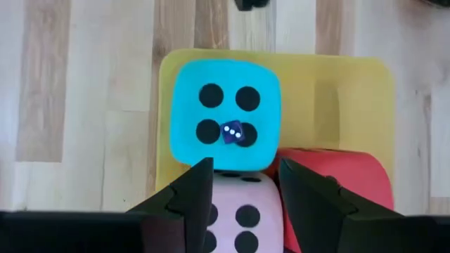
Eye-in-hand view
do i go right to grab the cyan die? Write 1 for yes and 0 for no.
0

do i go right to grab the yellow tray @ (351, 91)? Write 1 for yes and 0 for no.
1

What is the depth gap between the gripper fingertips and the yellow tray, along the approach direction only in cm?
14.9

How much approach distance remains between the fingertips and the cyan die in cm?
5.5

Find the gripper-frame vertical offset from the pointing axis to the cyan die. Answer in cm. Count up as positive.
0.7

